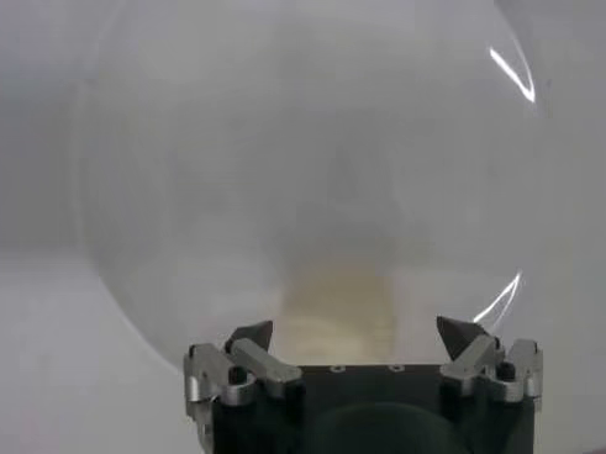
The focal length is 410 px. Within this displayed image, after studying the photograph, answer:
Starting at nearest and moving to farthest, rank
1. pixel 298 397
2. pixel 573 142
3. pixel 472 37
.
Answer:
pixel 298 397 → pixel 472 37 → pixel 573 142

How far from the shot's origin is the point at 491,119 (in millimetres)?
287

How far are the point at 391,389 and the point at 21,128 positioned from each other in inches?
9.53

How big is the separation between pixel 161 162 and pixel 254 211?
0.062m

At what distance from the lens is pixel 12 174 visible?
24.3cm

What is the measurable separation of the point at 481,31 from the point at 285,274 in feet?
0.701

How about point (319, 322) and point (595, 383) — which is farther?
point (595, 383)

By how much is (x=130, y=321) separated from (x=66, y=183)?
0.292ft

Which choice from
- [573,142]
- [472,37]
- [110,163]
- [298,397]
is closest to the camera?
[298,397]

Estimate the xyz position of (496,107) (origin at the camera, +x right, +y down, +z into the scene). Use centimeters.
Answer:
(14.1, -8.7, 28.5)

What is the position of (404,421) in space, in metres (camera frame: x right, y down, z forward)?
(0.033, 0.063, 0.128)

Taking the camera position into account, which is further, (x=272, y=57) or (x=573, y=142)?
(x=573, y=142)

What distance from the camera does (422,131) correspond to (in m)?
0.285

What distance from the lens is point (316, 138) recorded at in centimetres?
27.1

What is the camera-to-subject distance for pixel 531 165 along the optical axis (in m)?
0.296

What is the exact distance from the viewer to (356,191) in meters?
0.279

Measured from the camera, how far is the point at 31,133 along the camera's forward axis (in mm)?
243

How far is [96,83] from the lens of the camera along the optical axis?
0.238m

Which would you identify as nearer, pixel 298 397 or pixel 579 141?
pixel 298 397

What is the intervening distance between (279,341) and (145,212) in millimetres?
118

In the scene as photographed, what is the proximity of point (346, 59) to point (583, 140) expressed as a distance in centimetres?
21.5

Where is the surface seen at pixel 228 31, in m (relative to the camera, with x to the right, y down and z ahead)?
(-0.044, -0.118, 0.251)

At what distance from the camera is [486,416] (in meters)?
0.135
